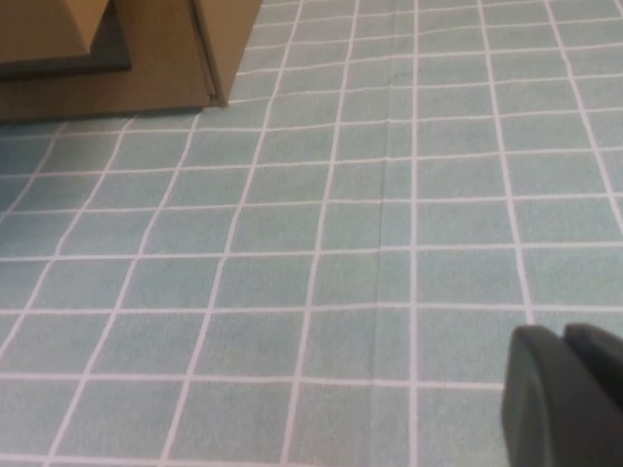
Prompt: What is the depth value of pixel (574, 62)? Tell me briefly.
Response: 17.7 inches or so.

Prompt: What distance is pixel (126, 145) from the camera at? Answer in a sentence.
Response: I'd estimate 17.4 inches.

Prompt: Check which of pixel (310, 194) and pixel (509, 289) is farther from the camera. Tell me briefly.
Response: Farther: pixel (310, 194)

